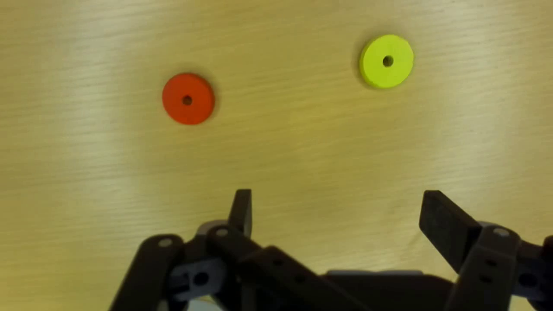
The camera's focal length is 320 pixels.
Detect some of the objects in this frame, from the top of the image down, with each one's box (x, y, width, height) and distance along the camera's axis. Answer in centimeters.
1. yellow wooden disc: [360, 35, 54, 54], 22.5 cm
2. red wooden disc: [162, 73, 53, 52], 23.4 cm

